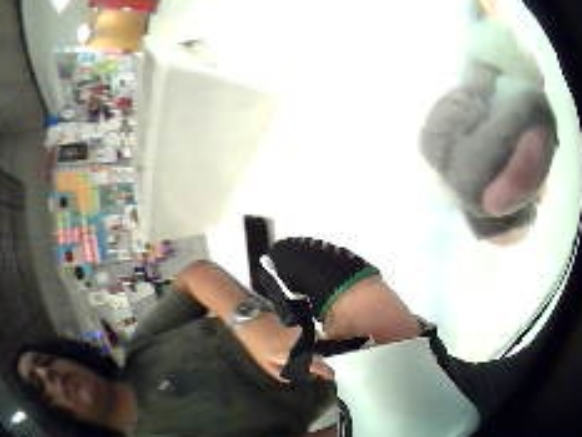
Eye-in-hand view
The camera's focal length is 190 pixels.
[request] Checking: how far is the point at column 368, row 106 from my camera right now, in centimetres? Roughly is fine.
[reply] 15 centimetres
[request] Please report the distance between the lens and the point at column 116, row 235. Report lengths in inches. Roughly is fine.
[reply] 62 inches
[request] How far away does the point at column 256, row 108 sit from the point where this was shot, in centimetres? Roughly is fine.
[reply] 20 centimetres
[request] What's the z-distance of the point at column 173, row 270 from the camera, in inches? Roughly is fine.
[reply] 79 inches
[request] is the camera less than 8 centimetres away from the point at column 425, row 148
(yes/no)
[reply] no
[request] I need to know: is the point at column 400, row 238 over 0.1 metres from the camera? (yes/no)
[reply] yes
